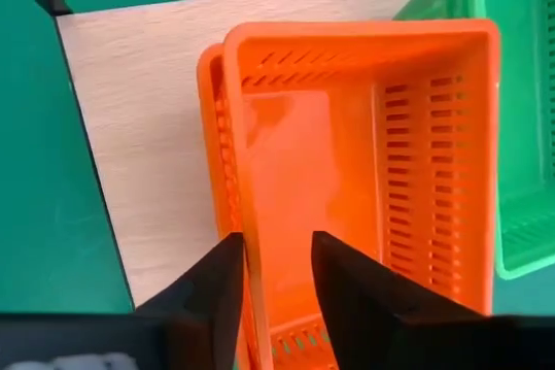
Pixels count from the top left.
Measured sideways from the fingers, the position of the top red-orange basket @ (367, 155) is 6 centimeters right.
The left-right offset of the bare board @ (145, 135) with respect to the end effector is 7 centimeters left.
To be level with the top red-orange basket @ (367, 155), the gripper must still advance 10 centimeters.
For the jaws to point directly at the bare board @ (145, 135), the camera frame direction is up.
